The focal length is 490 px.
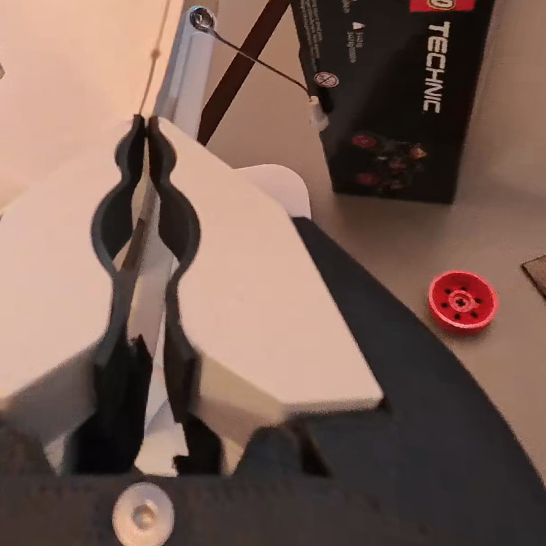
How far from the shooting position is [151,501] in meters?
0.06

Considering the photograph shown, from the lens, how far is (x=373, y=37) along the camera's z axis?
0.650ft

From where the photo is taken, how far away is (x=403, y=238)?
33.5cm

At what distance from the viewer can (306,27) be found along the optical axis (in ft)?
0.66

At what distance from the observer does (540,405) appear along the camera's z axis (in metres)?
0.30

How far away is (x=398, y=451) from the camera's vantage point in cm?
6.9

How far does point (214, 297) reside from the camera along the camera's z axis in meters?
0.08

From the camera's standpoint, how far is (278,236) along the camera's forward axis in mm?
94

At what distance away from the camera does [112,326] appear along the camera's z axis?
0.07 metres
